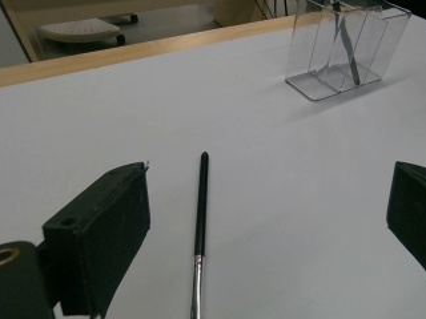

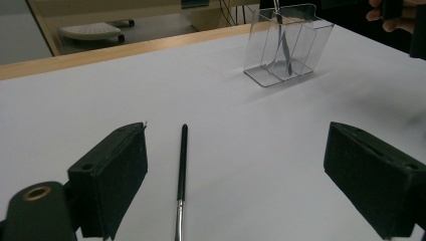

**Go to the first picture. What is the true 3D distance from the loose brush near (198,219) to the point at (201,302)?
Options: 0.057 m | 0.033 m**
0.057 m

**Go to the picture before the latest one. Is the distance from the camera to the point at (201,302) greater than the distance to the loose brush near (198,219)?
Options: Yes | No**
No

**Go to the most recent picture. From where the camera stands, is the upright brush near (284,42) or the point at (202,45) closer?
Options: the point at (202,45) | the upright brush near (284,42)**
the upright brush near (284,42)

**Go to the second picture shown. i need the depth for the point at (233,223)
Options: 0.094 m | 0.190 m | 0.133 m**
0.190 m

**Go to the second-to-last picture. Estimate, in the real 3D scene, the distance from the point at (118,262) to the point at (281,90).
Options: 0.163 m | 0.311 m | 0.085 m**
0.311 m

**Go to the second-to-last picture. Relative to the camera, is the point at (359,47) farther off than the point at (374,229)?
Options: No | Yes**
Yes

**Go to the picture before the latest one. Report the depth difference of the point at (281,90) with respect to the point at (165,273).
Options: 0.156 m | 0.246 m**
0.156 m

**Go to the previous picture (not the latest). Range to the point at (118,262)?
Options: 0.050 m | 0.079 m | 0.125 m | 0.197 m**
0.079 m

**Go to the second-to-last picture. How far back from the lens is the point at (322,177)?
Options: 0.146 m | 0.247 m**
0.247 m

